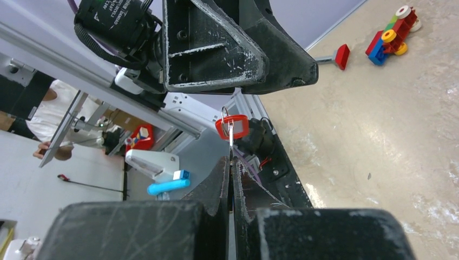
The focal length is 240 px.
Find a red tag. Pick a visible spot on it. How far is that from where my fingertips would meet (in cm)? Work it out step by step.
Where the fingertips would meet: pixel (230, 174), depth ≈ 14.8 cm
Red tag: pixel (240, 119), depth ≈ 57.9 cm
Ahead = object depth − fingertip depth = 57.9 − 14.8 = 43.1 cm
Right of the fingertips ≈ 1.7 cm
Down from the fingertips ≈ -6.0 cm
Total distance = √(ahead² + right² + down²) = √(43.1² + 1.7² + (-6.0)²) = 43.5 cm
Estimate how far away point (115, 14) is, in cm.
21.1
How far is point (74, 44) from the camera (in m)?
0.637
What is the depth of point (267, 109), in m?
0.775
